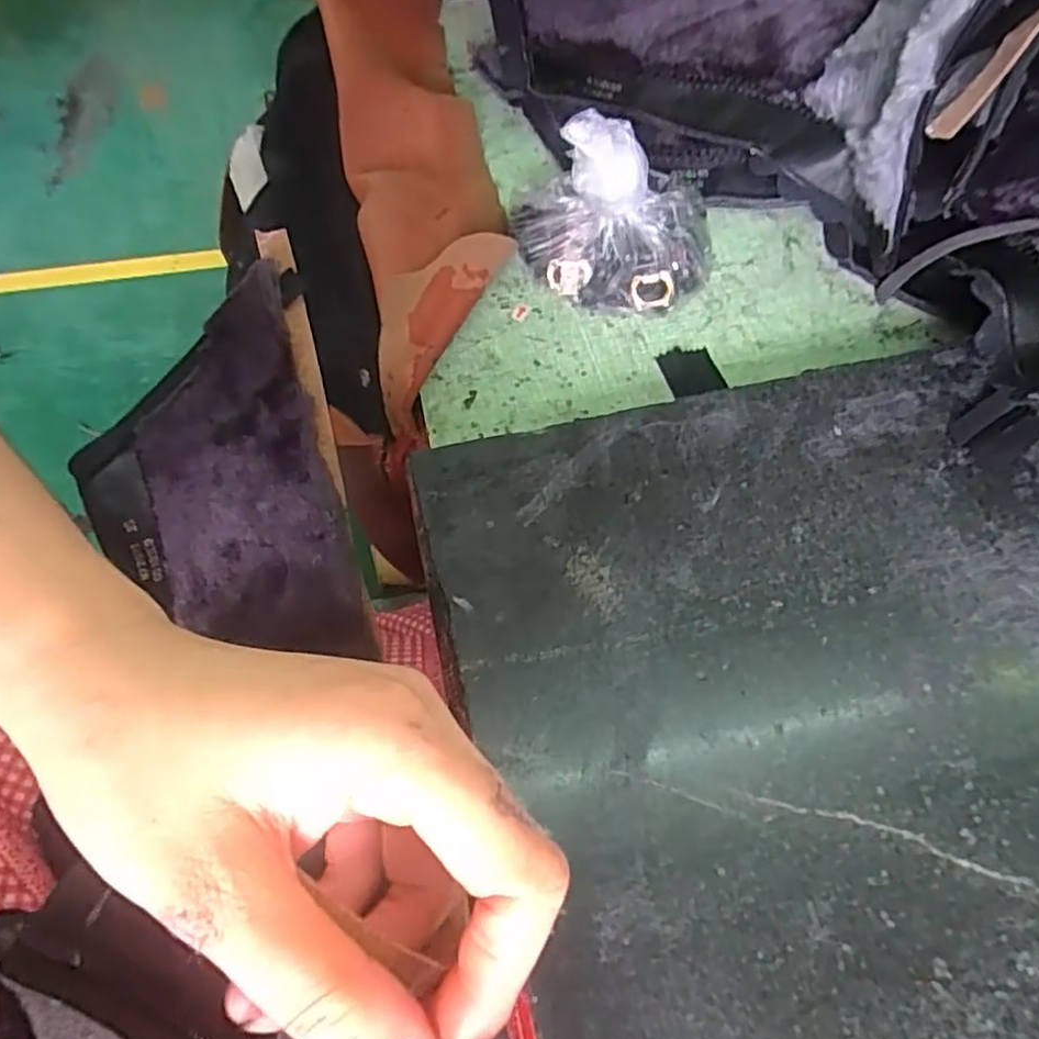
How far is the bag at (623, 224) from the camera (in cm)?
35.6
